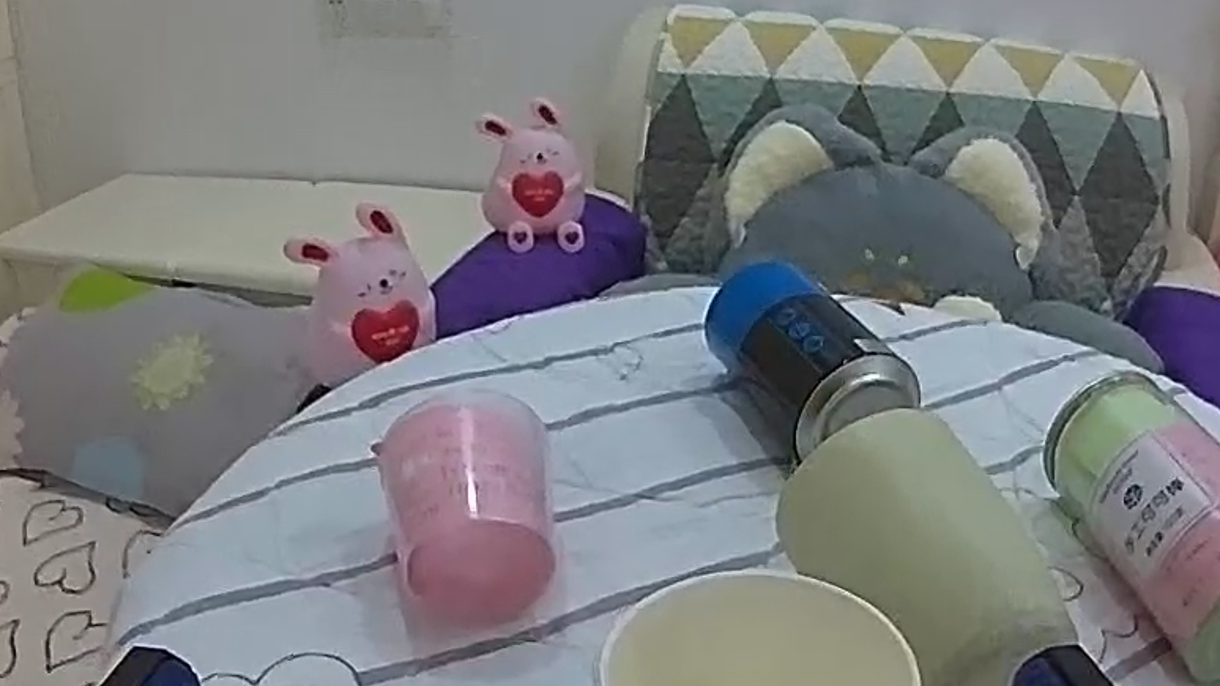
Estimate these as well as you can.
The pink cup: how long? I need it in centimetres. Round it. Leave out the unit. 8
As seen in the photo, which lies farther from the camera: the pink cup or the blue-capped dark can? blue-capped dark can
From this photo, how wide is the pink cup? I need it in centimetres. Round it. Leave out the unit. 6
